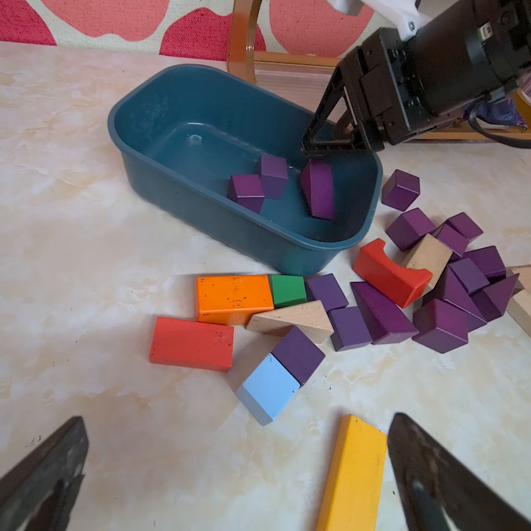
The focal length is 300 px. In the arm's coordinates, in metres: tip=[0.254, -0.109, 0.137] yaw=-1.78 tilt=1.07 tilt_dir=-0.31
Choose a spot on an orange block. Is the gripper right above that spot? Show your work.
Orange block: at (232, 297)
Spot straight below the gripper: (201, 452)
Offset right in the picture ≈ 0.016 m
Offset up in the picture ≈ 0.094 m
Picture right, in the arm's axes = (cos(yaw), sin(yaw)) = (cos(-1.78), sin(-1.78)) = (-0.208, -0.978)
Picture up, in the arm's axes = (-sin(yaw), cos(yaw)) = (0.978, -0.208)
Move = offset right × picture right + offset up × picture up = 0.016 × (-0.208, -0.978) + 0.094 × (0.978, -0.208) = (0.089, -0.035) m
New position = tip + move = (0.254, -0.109) + (0.089, -0.035) = (0.343, -0.144) m
Length of the move = √(0.089² + (-0.035)²) = 0.096 m
Lined up (within 0.02 m)? 0.096 ≥ 0.02, so no
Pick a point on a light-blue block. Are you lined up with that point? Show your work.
Light-blue block: at (267, 390)
Spot straight below the gripper: (201, 452)
Offset right in the picture ≈ 0.039 m
Offset up in the picture ≈ 0.032 m
Picture right, in the arm's axes = (cos(yaw), sin(yaw)) = (cos(-1.78), sin(-1.78)) = (-0.208, -0.978)
Picture up, in the arm's axes = (-sin(yaw), cos(yaw)) = (0.978, -0.208)
Move = offset right × picture right + offset up × picture up = 0.039 × (-0.208, -0.978) + 0.032 × (0.978, -0.208) = (0.023, -0.045) m
New position = tip + move = (0.254, -0.109) + (0.023, -0.045) = (0.277, -0.154) m
Length of the move = √(0.023² + (-0.045)²) = 0.051 m
Lined up (within 0.02 m)? 0.051 ≥ 0.02, so no
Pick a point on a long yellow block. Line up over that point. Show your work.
Long yellow block: at (355, 476)
Spot straight below the gripper: (201, 452)
Offset right in the picture ≈ 0.101 m
Offset up in the picture ≈ -0.013 m
Picture right, in the arm's axes = (cos(yaw), sin(yaw)) = (cos(-1.78), sin(-1.78)) = (-0.208, -0.978)
Picture up, in the arm's axes = (-sin(yaw), cos(yaw)) = (0.978, -0.208)
Move = offset right × picture right + offset up × picture up = 0.101 × (-0.208, -0.978) + (-0.013) × (0.978, -0.208) = (-0.034, -0.096) m
New position = tip + move = (0.254, -0.109) + (-0.034, -0.096) = (0.220, -0.205) m
Length of the move = √((-0.034)² + (-0.096)²) = 0.102 m
Lined up before moving (within 0.02 m)? 0.102 ≥ 0.02, so no
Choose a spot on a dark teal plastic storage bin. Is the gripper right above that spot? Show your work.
Dark teal plastic storage bin: at (193, 128)
Spot straight below the gripper: (201, 452)
Offset right in the picture ≈ -0.028 m
Offset up in the picture ≈ 0.316 m
Picture right, in the arm's axes = (cos(yaw), sin(yaw)) = (cos(-1.78), sin(-1.78)) = (-0.208, -0.978)
Picture up, in the arm's axes = (-sin(yaw), cos(yaw)) = (0.978, -0.208)
Move = offset right × picture right + offset up × picture up = -0.028 × (-0.208, -0.978) + 0.316 × (0.978, -0.208) = (0.315, -0.038) m
New position = tip + move = (0.254, -0.109) + (0.315, -0.038) = (0.569, -0.147) m
Length of the move = √(0.315² + (-0.038)²) = 0.317 m
Lined up (within 0.02 m)? 0.317 ≥ 0.02, so no
